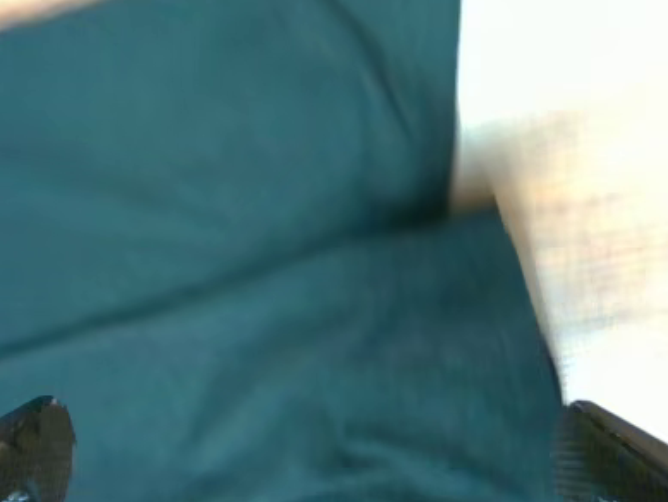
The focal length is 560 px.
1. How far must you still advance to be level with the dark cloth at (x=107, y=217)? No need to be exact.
0.21 m
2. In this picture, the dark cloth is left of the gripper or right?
Left
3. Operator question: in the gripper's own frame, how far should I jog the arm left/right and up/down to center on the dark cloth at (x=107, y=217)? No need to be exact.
Left by 0.11 m / down by 0.05 m
